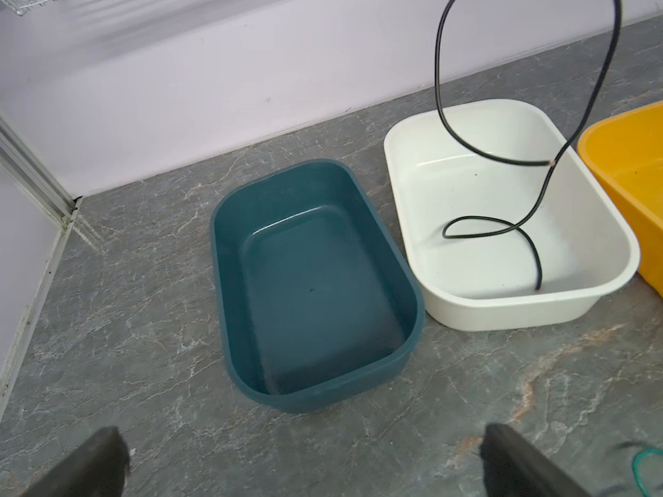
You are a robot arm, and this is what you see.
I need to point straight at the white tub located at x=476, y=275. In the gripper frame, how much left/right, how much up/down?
Right by 17.8 cm / down by 9.2 cm.

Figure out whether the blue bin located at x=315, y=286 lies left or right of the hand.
Right.

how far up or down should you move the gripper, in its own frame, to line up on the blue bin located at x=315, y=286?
Down by 12.2 cm.

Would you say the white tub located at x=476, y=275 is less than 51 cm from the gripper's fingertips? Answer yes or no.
Yes.

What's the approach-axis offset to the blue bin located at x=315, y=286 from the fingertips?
26.4 cm.

